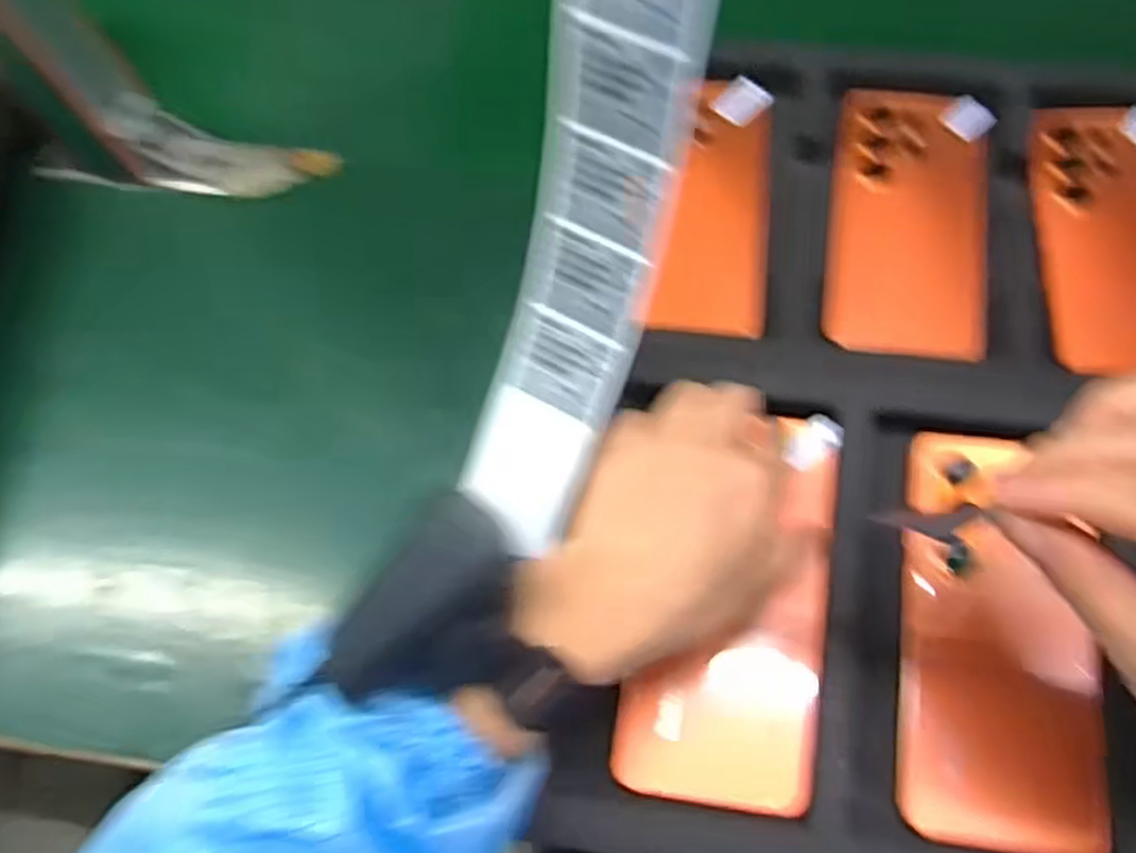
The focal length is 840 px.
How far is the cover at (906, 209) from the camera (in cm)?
47.1
